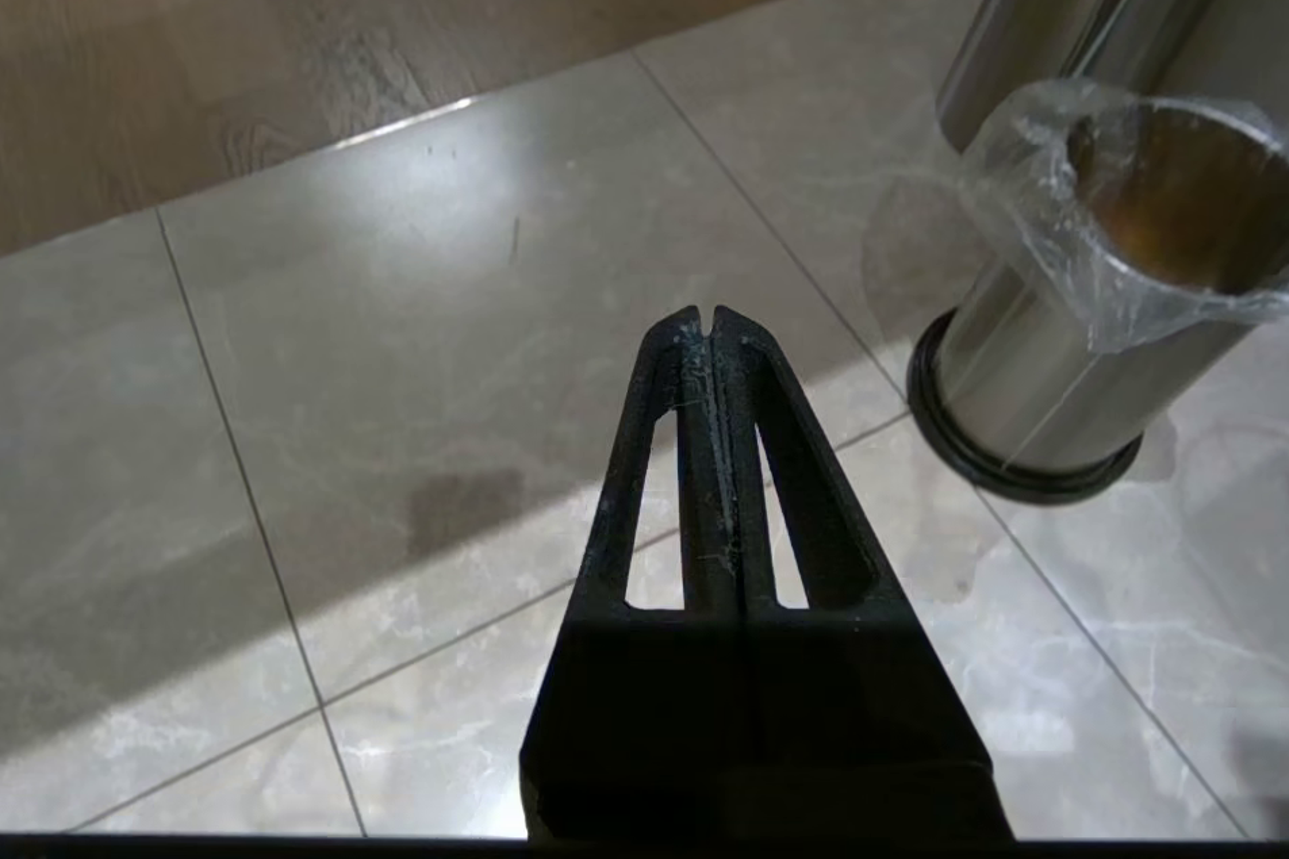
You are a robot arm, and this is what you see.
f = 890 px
Query: Estimate the trash bin at x=1116, y=303's real width, not how big it looks in the image. [m]
Result: 0.249 m
Query: Estimate the camera's range to the trash bin at x=1116, y=303. [m]
Result: 0.571 m
